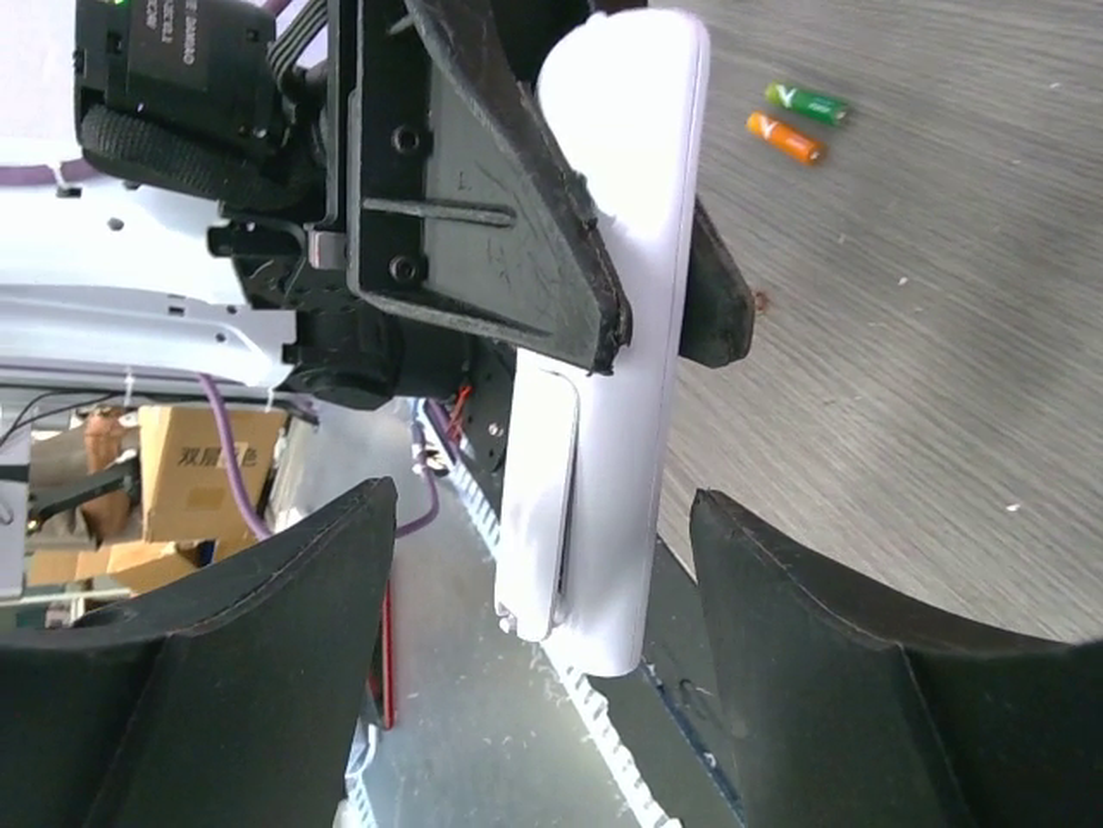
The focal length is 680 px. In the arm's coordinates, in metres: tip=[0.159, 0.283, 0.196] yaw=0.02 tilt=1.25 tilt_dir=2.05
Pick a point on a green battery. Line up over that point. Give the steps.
Green battery: pixel (795, 99)
Going straight down, the gripper lands at: (541, 495)
Gap right in the image ~ -0.035 m, after correcting for the viewing angle (in raw pixels, the point is right of the landing spot)
Gap up in the image ~ 0.177 m
Image right, in the arm's axes = (cos(yaw), sin(yaw)) = (cos(0.02), sin(0.02)) = (1.000, 0.020)
Image up, in the arm's axes = (-sin(yaw), cos(yaw)) = (-0.020, 1.000)
Move = gap right * image right + gap up * image up = -0.035 * (1.000, 0.020) + 0.177 * (-0.020, 1.000) = (-0.039, 0.176) m
Target = tip + move = (0.159, 0.283) + (-0.039, 0.176) = (0.120, 0.459) m
Distance to move = sqrt((-0.039)**2 + 0.176**2) = 0.180 m
Lined up already (within 0.02 m)? 0.180 >= 0.02, so no
